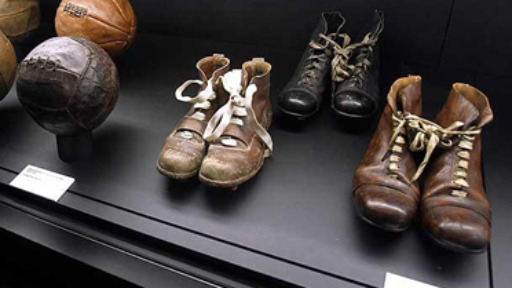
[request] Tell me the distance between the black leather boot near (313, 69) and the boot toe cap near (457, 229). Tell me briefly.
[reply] The distance is about 0.50 metres.
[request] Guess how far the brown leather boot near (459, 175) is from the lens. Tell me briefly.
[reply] Depth: 0.89 metres.
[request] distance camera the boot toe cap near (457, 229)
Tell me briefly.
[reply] Around 0.83 metres.
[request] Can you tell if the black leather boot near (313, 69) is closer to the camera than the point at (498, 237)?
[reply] No
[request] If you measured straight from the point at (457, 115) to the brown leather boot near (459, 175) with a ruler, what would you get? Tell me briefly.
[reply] Close to 0.12 metres.
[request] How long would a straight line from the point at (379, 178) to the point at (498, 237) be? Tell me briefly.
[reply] roughly 0.20 metres
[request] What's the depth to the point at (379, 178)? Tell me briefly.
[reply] About 0.91 metres from the camera.
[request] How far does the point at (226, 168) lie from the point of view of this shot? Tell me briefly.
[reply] The point at (226, 168) sits about 0.99 metres away.
